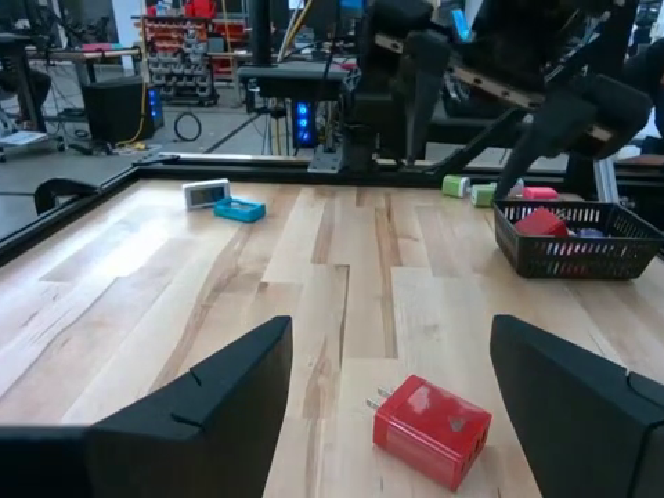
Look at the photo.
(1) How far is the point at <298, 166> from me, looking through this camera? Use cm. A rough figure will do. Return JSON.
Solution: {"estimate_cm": 76}
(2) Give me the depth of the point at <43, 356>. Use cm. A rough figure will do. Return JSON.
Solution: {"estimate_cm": 33}
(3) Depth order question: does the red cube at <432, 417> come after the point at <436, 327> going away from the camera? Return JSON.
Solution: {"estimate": false}
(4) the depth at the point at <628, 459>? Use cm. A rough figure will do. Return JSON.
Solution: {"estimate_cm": 6}
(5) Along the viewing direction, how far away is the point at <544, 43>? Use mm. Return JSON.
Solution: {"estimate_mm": 268}
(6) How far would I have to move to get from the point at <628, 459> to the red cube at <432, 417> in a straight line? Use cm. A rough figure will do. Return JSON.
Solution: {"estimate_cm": 20}
